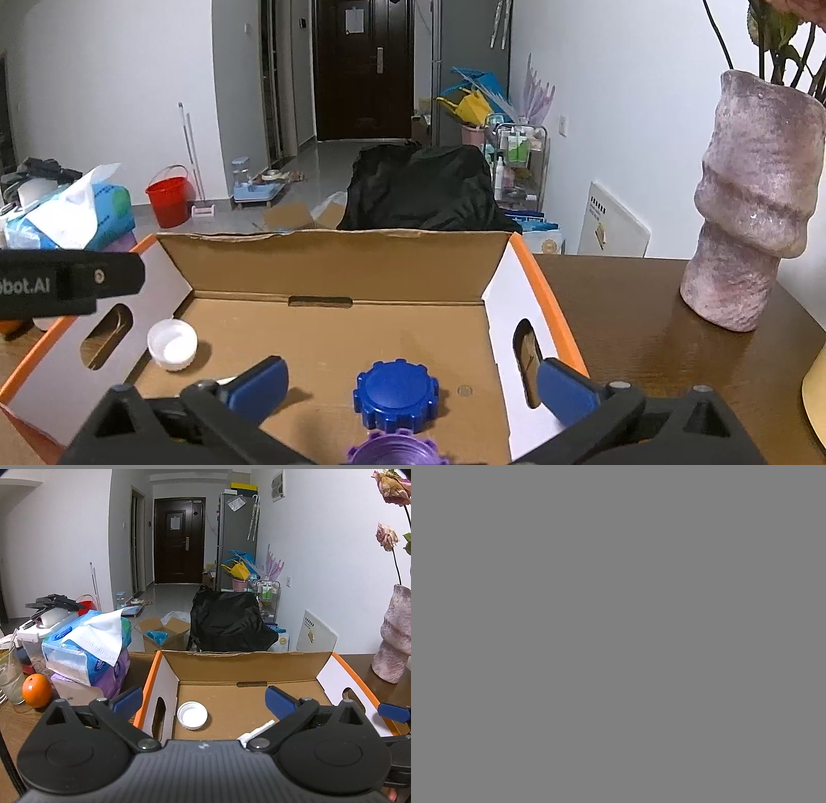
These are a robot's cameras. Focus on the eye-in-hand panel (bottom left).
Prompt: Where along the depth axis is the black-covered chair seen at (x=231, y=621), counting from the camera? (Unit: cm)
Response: 134.8 centimetres

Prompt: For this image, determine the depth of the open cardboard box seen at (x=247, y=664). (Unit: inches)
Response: 12.6 inches

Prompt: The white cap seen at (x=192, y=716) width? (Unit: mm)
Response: 43 millimetres

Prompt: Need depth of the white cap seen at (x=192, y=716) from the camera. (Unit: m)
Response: 0.256 metres

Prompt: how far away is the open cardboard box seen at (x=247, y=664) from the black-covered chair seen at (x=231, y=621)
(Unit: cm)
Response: 105.2 centimetres

